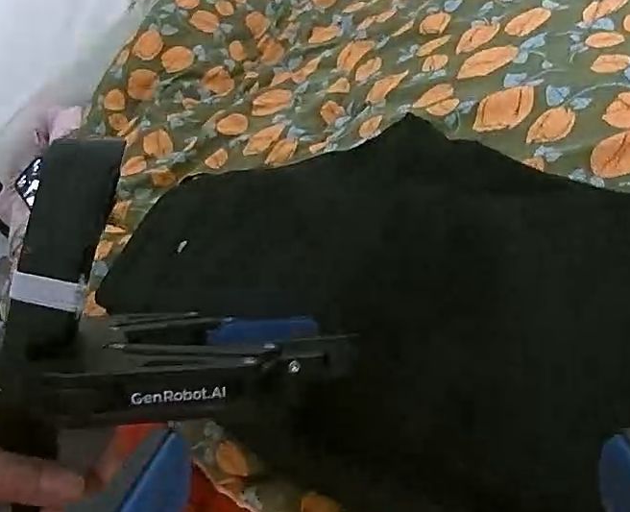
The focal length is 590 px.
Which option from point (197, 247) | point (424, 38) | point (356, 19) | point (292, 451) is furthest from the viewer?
point (356, 19)

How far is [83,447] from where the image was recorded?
205 mm

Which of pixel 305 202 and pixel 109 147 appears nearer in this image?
pixel 109 147

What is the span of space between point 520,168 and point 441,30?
305 mm

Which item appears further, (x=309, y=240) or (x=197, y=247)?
(x=197, y=247)

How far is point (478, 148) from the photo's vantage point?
0.349 meters

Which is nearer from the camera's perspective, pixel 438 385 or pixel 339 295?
pixel 438 385

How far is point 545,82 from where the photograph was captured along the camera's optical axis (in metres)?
0.391

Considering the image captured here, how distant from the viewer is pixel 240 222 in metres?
0.475

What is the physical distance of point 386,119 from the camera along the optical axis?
490 mm

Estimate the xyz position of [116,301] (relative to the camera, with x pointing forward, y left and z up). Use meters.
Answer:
(0.531, 0.186, -0.040)

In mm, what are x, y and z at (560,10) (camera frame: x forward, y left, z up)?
(456, -208, 219)

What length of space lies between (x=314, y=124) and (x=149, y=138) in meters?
0.267

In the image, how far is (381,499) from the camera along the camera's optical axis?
251 mm

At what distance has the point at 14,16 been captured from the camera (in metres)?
1.001

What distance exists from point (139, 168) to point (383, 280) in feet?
1.588

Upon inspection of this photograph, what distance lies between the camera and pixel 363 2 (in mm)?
777

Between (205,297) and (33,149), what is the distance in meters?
0.812

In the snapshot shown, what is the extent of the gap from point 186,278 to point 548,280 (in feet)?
0.995

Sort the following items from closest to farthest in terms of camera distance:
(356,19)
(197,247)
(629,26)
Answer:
(629,26) < (197,247) < (356,19)

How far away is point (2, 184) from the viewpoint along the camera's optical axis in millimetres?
1074

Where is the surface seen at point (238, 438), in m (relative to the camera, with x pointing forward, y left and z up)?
(0.355, 0.049, -0.112)

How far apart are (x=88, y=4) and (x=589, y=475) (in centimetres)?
117.7
